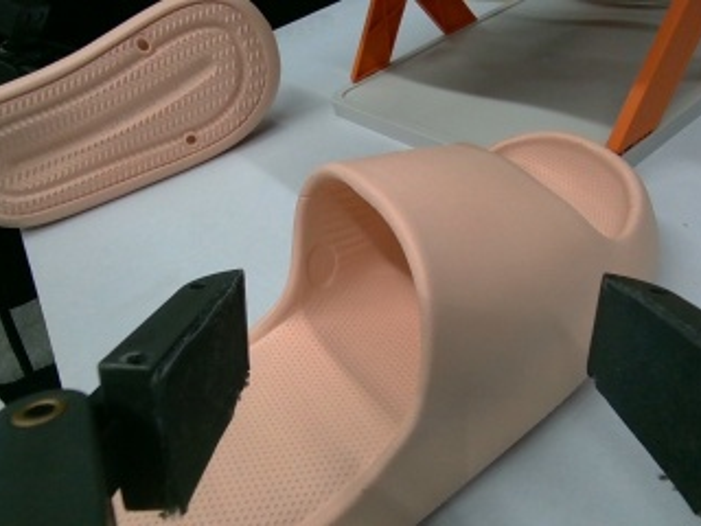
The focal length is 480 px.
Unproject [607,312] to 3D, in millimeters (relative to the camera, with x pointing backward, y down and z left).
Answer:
(-93, 10, -52)

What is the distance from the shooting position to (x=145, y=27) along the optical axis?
0.328m

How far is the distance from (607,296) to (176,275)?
24.6 cm

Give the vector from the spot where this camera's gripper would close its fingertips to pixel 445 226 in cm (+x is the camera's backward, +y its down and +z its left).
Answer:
(-2.3, -1.7, -1.3)

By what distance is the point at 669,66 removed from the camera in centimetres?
22.2

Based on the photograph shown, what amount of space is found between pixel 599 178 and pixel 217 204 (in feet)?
0.784

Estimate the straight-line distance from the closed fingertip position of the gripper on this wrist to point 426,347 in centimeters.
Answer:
2.2

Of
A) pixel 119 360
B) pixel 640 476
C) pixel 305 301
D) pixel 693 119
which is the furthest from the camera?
pixel 693 119

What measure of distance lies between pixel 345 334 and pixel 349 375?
18 millimetres

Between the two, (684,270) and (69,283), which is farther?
(69,283)

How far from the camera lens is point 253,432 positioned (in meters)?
0.171

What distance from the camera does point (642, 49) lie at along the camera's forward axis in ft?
1.059

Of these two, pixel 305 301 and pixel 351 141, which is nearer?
pixel 305 301

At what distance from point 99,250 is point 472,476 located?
0.289 meters

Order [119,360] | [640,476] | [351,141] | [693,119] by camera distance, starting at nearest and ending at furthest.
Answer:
1. [119,360]
2. [640,476]
3. [693,119]
4. [351,141]

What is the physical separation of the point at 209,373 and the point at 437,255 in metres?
0.070

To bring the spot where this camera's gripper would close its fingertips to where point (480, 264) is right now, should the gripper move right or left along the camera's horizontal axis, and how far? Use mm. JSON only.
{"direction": "right", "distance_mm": 23}

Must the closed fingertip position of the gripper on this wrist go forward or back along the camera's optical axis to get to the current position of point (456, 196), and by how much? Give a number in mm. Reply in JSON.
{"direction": "forward", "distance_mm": 32}

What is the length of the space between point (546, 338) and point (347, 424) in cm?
7.3

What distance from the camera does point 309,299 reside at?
0.641ft

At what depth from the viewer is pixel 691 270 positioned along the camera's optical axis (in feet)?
0.620

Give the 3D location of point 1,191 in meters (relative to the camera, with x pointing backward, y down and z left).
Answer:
(-0.355, -0.052, 0.253)

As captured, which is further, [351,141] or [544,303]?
[351,141]

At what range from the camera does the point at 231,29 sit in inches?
13.61

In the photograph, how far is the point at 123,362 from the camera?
0.066 m

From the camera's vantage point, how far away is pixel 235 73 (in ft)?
1.187

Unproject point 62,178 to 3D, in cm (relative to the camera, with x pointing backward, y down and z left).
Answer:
(-36.4, -6.3, 21.5)
